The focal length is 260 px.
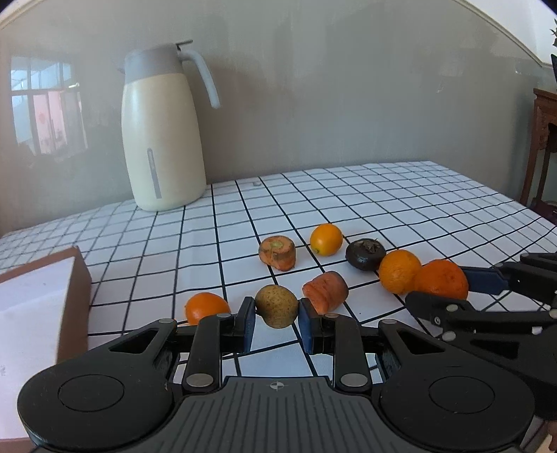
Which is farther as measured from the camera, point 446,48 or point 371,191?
point 446,48

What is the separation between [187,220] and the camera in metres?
0.370

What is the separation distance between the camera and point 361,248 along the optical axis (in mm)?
245

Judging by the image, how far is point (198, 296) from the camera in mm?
184

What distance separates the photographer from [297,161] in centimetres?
55.8

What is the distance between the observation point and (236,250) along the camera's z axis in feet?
0.954

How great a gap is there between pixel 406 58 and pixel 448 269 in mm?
608

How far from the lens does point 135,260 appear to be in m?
0.282

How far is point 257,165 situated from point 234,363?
17.22 inches

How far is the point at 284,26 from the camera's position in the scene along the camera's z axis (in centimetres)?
42.3

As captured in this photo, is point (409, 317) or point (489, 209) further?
point (489, 209)

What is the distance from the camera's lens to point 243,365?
0.162m

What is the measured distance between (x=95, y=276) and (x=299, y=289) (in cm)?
23.7

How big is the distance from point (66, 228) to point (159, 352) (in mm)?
477

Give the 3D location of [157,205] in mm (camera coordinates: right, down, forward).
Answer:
(-195, -36, 393)

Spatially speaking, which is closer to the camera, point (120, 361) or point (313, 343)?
point (120, 361)

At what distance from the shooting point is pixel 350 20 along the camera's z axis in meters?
0.440

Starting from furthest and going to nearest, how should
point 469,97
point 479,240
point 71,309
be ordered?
point 469,97 → point 479,240 → point 71,309

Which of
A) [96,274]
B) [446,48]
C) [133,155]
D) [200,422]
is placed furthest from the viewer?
[446,48]

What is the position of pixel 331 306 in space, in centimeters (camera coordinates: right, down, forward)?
(4.0, 6.0, 19.0)

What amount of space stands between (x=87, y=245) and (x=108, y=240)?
4.0 cm

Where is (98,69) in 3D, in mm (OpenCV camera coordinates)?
(-354, -318, 360)

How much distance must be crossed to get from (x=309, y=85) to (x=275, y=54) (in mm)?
97
